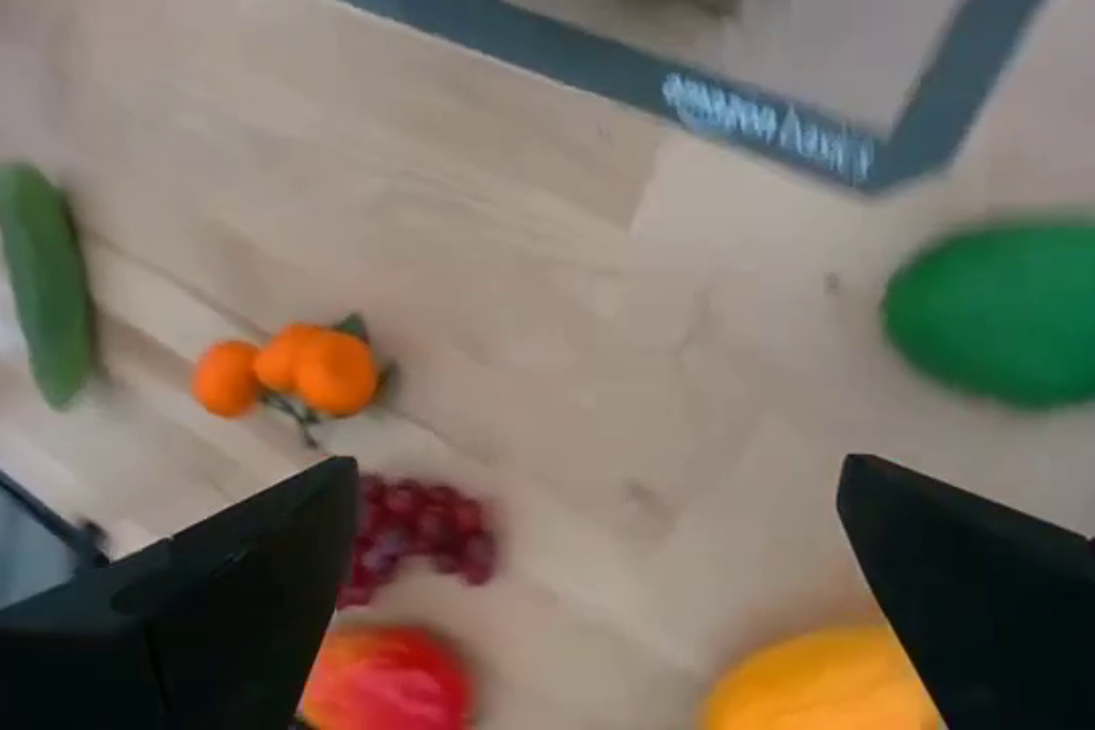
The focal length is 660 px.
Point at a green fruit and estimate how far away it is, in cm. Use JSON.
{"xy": [1035, 307], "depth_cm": 20.2}
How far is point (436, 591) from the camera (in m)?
0.379
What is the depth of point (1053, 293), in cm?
20.0
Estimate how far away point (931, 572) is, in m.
0.084
